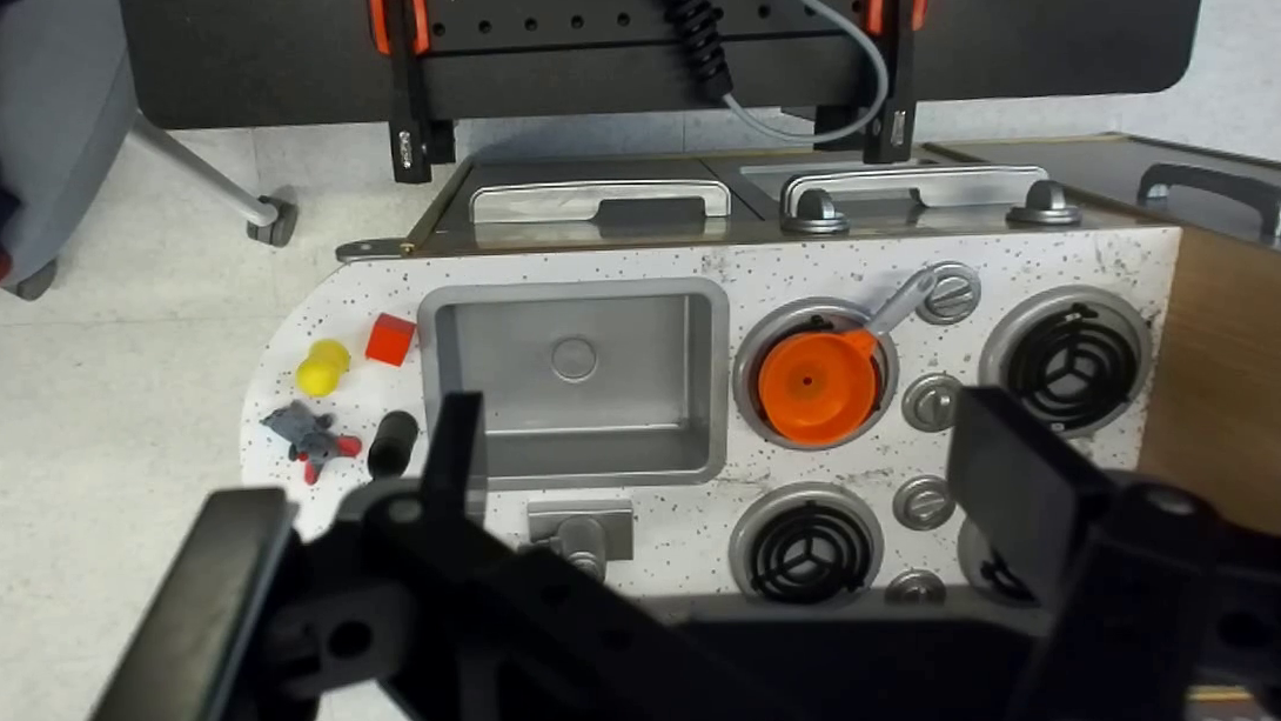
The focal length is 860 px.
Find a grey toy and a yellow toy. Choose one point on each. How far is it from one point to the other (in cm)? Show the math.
Grey toy: at (308, 435), depth: about 73.1 cm
Yellow toy: at (322, 368), depth: about 70.3 cm
Offset in the image plane: about 6.2 cm
Depth offset = 73.1 - 70.3 = 2.8 cm
Total distance = sqrt(offset in the image plane^2 + depth offset^2) = sqrt(6.2^2 + 2.8^2) = 6.8 cm
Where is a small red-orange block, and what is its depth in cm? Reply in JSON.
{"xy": [393, 340], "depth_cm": 66.1}
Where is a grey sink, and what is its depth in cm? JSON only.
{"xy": [577, 368], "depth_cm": 79.1}
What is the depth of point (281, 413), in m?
0.739
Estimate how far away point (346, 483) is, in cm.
75.5
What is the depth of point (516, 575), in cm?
9.4
